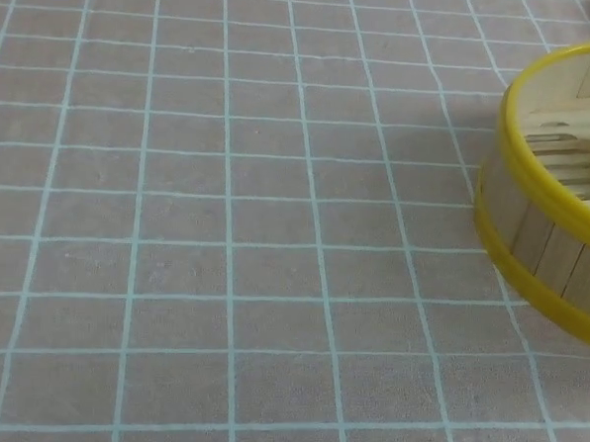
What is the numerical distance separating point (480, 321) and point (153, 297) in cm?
16.4

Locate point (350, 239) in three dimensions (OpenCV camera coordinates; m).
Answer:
(0.031, 0.010, 0.487)

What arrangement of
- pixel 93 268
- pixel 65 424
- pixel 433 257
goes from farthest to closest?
1. pixel 433 257
2. pixel 93 268
3. pixel 65 424

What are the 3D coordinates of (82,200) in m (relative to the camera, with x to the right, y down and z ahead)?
(-0.115, -0.011, 0.490)

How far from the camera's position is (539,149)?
51.8cm

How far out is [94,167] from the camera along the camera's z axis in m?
0.514

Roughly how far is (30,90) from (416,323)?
0.287 meters

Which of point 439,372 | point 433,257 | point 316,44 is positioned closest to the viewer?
point 439,372

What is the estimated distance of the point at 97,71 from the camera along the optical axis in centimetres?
59.1

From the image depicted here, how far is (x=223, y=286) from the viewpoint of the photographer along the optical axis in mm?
449

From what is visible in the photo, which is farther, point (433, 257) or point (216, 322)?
point (433, 257)

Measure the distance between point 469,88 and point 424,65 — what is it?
3.9cm

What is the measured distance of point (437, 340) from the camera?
435 millimetres

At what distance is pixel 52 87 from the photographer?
22.50 inches

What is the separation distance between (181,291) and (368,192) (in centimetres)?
13.6

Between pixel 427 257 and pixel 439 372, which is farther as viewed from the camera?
pixel 427 257

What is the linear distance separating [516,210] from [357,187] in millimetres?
103

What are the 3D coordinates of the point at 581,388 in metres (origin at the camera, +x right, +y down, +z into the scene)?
(0.137, 0.080, 0.420)

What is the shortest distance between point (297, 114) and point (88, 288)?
19.9 centimetres

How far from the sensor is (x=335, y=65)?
631 millimetres

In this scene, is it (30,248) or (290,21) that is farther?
(290,21)

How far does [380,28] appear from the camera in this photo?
679 millimetres

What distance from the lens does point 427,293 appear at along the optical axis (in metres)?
0.460
